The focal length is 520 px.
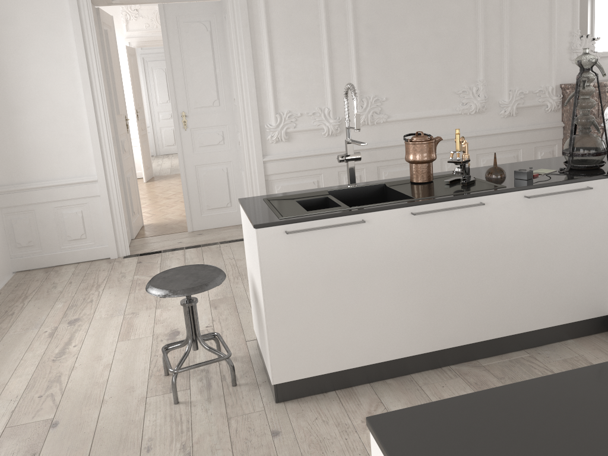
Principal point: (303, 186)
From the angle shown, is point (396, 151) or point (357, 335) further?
point (396, 151)

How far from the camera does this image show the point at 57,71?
15.4 feet

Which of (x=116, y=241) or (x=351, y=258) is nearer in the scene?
(x=351, y=258)

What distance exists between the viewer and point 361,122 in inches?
212

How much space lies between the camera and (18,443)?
7.77ft

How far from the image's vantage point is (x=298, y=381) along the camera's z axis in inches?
98.8

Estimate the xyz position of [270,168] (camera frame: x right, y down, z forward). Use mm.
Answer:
(-337, -172, 5271)

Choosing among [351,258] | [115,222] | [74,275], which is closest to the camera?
[351,258]

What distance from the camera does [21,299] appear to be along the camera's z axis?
164 inches

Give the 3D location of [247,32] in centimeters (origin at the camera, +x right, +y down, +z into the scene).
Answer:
(-53, -146, 498)

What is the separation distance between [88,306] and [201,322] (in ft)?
3.37

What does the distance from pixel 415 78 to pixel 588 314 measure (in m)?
3.24

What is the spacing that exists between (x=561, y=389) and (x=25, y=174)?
16.0 feet

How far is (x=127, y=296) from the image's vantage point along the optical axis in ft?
13.2

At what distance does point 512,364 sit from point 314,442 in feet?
3.66

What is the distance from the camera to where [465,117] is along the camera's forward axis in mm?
5701

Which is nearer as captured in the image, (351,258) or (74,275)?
(351,258)

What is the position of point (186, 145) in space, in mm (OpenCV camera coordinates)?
(-1262, -437, 5620)

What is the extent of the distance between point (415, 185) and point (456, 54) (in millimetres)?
3166

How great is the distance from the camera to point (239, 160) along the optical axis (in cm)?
564

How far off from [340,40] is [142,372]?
3.65 meters

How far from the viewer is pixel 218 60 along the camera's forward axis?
556 cm

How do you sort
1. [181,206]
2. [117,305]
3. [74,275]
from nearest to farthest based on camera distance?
[117,305], [74,275], [181,206]
